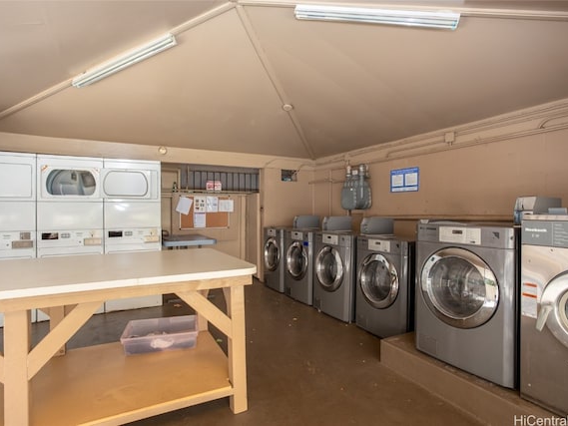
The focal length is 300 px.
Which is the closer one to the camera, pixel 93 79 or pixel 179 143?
pixel 93 79

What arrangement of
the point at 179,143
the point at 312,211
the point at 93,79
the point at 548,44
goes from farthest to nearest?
the point at 312,211, the point at 179,143, the point at 93,79, the point at 548,44

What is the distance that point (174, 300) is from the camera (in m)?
4.26

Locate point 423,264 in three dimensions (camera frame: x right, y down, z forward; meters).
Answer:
(1.06, 0.39, 2.30)

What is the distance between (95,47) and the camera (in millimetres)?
2314

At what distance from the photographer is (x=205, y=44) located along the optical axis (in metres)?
2.52

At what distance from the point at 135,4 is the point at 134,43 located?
49 cm

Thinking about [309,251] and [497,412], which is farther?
[309,251]

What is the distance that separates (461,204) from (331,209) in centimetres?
211

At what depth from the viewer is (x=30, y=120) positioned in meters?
3.35

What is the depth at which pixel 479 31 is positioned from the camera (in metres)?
2.08

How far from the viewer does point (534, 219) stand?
1744 millimetres

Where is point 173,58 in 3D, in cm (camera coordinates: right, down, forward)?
(-100, -139, 266)

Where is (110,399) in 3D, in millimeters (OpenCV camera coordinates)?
(-978, 1050, 1659)

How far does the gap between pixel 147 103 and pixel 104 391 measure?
2.79 meters

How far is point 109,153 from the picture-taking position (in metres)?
4.13

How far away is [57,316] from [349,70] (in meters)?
3.01

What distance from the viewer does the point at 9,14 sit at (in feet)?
6.00

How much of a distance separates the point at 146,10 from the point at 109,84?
122 centimetres

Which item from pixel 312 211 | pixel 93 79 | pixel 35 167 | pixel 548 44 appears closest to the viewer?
pixel 548 44

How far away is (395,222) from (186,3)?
11.1ft

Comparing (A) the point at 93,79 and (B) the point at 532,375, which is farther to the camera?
(A) the point at 93,79

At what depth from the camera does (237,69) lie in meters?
2.86
